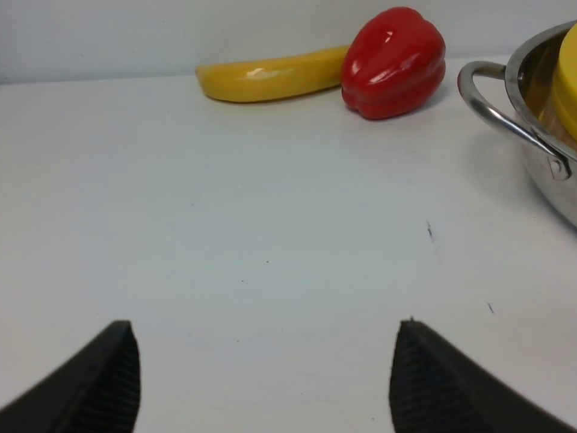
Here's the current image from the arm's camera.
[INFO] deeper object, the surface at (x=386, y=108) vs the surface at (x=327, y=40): The surface at (x=327, y=40)
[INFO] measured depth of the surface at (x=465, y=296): 31 cm
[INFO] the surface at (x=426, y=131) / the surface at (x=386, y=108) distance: 4 cm
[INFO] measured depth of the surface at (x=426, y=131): 45 cm
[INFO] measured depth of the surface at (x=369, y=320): 30 cm
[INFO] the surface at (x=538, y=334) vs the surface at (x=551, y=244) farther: The surface at (x=551, y=244)
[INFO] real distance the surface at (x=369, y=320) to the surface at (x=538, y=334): 8 cm
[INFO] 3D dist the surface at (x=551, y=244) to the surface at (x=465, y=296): 7 cm
